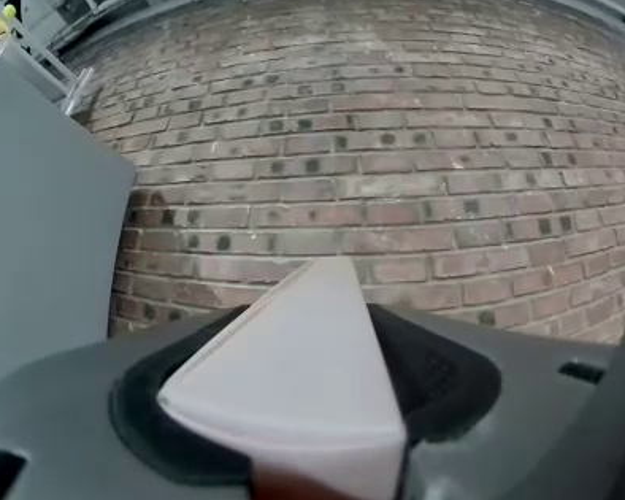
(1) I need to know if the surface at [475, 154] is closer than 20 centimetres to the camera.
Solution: no
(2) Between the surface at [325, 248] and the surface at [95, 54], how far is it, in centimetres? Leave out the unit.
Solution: 157.4
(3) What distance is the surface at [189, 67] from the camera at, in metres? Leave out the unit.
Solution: 0.604
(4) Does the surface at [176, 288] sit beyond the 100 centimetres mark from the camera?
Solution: no
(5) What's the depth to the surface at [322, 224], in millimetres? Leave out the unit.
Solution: 495
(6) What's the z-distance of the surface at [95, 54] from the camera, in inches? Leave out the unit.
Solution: 28.3
